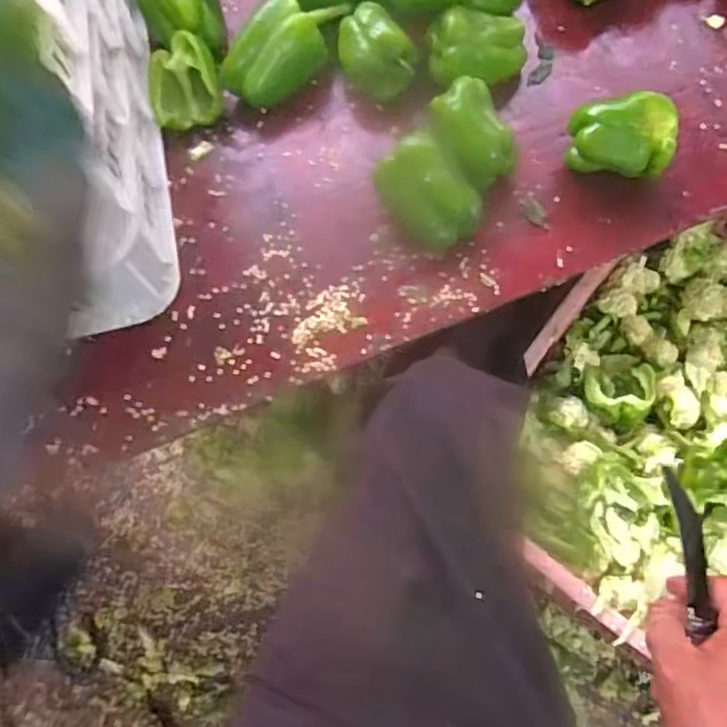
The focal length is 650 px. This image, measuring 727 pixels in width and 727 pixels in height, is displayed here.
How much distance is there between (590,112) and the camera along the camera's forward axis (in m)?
0.583

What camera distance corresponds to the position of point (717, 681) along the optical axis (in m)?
0.401

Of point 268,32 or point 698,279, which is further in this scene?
point 698,279

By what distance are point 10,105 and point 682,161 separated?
61.9 cm

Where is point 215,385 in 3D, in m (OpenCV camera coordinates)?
(-0.128, 0.020, 0.591)

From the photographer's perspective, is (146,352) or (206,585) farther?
(206,585)

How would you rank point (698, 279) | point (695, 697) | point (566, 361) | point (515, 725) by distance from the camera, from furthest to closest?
point (698, 279)
point (566, 361)
point (515, 725)
point (695, 697)

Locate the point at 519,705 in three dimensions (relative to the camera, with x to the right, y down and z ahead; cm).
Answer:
(12.2, 26.3, 49.3)

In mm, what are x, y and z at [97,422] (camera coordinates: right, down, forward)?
(-228, 51, 588)

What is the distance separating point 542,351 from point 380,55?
1.092 ft

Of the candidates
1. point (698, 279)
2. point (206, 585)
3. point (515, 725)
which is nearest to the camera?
point (515, 725)

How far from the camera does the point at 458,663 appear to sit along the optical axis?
1.640ft

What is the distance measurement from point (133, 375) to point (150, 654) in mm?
459

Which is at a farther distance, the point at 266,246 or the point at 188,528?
the point at 188,528

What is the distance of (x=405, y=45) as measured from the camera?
0.622 metres

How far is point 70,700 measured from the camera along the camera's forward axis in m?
0.852

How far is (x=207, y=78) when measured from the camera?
649 millimetres

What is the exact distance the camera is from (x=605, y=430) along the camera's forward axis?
2.261ft

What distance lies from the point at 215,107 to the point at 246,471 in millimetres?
489

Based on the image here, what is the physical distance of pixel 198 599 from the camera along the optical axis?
0.881 m

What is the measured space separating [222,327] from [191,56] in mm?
272

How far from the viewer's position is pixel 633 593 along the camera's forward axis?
584 mm

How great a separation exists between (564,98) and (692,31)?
0.569 ft
